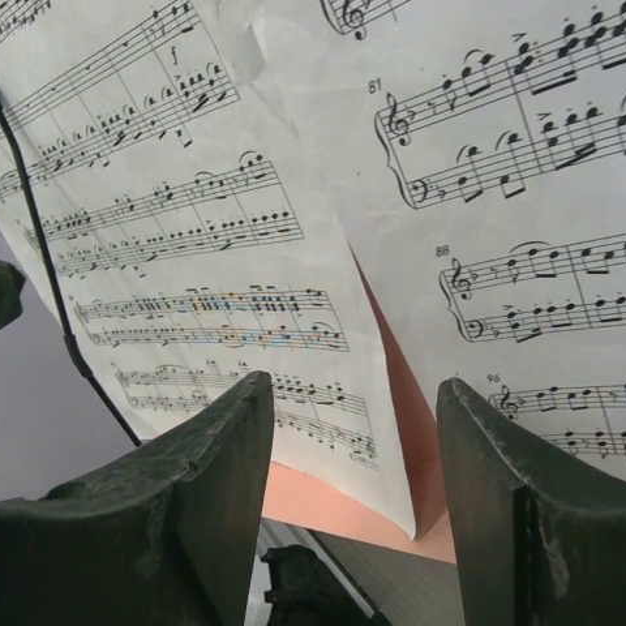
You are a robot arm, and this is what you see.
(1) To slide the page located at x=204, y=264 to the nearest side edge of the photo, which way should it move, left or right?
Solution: Left.
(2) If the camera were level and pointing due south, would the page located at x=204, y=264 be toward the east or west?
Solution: East.
